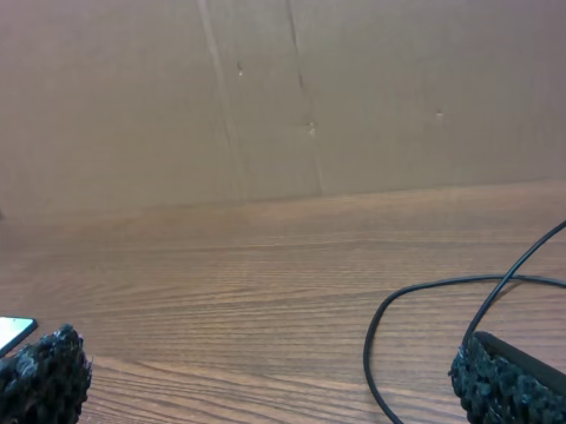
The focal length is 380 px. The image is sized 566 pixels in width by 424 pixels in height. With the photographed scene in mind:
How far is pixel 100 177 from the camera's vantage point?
0.786 metres

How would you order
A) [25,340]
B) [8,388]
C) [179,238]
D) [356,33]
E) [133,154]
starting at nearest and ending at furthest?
[8,388] < [25,340] < [356,33] < [179,238] < [133,154]

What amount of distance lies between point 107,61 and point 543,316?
727mm

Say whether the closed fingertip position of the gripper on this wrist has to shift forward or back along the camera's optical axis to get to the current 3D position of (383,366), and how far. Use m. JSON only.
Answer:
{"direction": "forward", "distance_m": 0.218}

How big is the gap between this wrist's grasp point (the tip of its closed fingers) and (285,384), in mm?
248

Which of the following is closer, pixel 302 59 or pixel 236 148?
pixel 302 59

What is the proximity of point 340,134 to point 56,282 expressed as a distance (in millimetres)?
493

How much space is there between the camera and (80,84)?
27.76 inches

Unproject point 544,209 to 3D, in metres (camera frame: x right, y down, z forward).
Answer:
(0.326, -0.004, 0.474)

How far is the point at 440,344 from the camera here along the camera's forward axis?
322mm

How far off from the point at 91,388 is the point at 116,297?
153mm

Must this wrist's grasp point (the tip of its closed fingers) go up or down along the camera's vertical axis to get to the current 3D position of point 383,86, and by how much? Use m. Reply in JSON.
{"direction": "up", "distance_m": 0.217}

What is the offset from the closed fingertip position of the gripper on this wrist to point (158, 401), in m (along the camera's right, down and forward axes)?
(-0.107, 0.130, 0.235)

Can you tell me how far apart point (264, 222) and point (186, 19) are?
0.344 m

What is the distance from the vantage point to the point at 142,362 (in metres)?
0.379

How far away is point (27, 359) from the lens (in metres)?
0.073

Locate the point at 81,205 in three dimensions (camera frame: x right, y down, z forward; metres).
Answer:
(-0.443, -0.015, 0.836)

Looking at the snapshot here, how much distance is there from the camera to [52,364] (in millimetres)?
79

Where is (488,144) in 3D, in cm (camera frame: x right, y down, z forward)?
(29.3, -9.7, 54.2)

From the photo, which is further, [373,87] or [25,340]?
[373,87]

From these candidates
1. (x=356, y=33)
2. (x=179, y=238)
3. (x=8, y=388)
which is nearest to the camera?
(x=8, y=388)

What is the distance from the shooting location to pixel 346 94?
1.883 feet

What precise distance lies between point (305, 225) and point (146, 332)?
0.265m

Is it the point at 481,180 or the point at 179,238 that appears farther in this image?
the point at 179,238

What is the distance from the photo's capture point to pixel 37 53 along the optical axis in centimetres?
70.5

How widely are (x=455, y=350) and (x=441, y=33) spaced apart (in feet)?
1.328

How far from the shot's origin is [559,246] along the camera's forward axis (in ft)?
1.325
